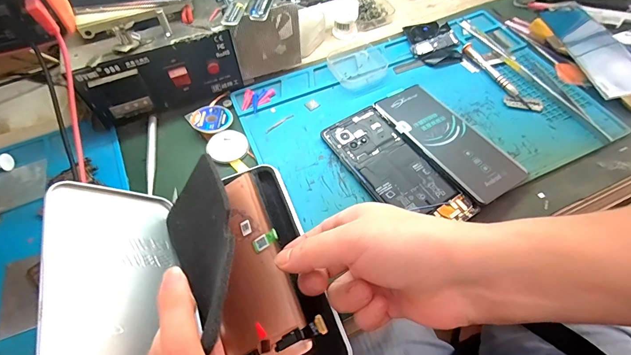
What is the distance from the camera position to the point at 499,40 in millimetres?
451

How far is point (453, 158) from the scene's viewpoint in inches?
13.19

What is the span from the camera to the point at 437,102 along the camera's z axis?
0.388 m

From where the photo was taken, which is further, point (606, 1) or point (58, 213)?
point (606, 1)

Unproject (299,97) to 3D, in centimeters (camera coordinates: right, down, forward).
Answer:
(-1.9, -9.6, 40.8)

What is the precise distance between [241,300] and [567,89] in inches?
16.88

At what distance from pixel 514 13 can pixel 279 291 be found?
0.487 metres

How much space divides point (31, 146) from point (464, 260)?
1.456 feet

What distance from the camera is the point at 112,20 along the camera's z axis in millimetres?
341

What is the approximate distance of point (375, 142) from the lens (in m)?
0.358

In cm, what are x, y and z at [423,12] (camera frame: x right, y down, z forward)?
(15.8, -24.1, 49.3)

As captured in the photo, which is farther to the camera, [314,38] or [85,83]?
[314,38]

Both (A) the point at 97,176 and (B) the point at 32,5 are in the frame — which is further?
(A) the point at 97,176

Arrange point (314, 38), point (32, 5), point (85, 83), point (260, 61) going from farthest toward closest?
point (314, 38), point (260, 61), point (85, 83), point (32, 5)

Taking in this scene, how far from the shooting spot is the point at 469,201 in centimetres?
31.3

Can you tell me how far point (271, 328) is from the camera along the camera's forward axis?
0.251m

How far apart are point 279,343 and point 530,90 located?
0.387 meters

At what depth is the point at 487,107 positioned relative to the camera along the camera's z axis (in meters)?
0.384

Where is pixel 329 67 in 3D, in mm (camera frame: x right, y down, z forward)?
(17, -137, 419)

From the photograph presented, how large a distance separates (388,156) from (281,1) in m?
0.206

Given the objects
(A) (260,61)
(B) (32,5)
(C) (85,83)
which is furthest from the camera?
(A) (260,61)

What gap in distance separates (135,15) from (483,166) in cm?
38.2

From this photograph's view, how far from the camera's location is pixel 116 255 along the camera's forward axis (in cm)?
26.5
